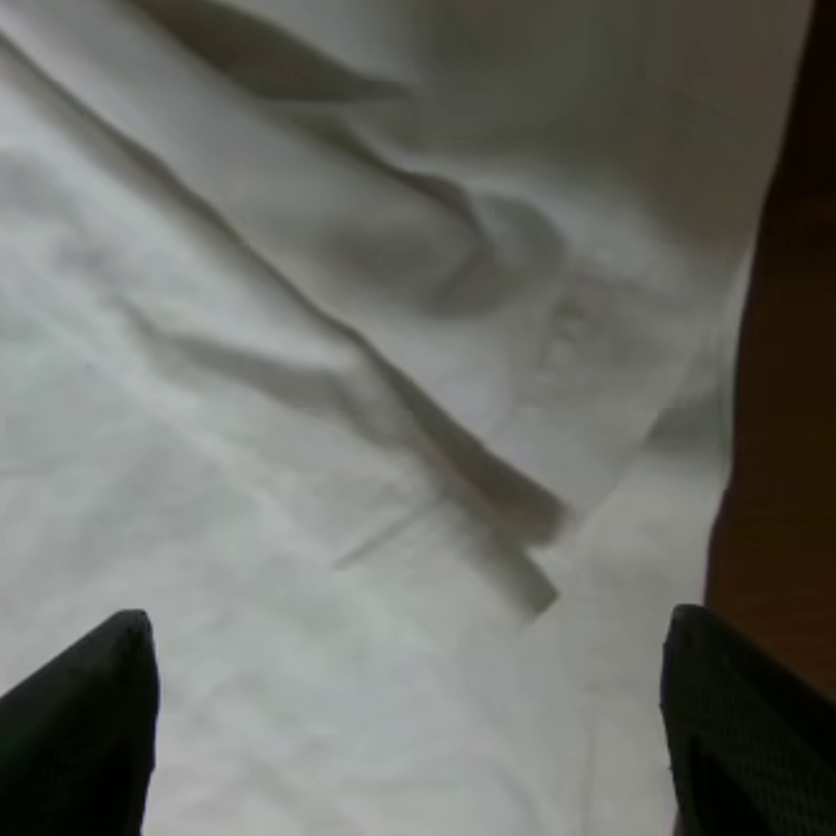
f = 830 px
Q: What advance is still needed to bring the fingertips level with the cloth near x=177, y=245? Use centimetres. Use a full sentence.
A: The approach-axis offset between the TCP and the cloth near x=177, y=245 is 8.4 centimeters.
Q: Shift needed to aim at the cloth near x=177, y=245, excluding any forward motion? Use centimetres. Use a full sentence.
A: To line the gripper up with the cloth near x=177, y=245, it should move 4.5 centimeters to the left and 2.7 centimeters up.
